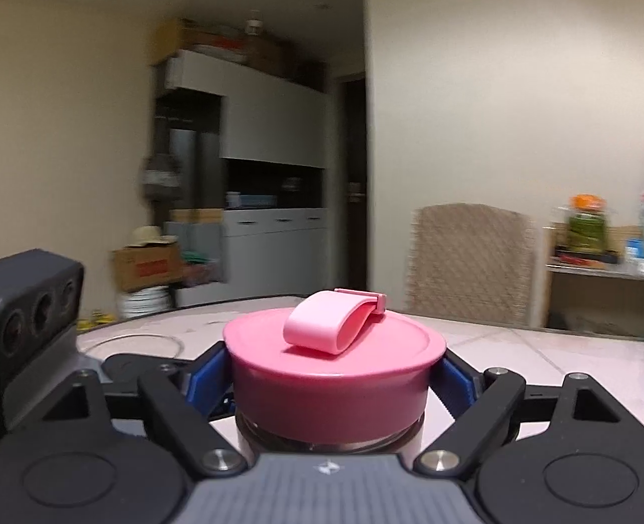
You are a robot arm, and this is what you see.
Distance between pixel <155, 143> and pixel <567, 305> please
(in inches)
94.6 inches.

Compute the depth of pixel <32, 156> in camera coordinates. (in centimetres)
154.4 centimetres.

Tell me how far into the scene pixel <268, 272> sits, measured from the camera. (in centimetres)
268.8 centimetres.

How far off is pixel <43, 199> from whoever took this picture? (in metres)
1.637 metres.

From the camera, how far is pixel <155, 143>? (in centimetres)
218.8 centimetres.

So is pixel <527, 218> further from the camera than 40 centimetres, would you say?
Yes.

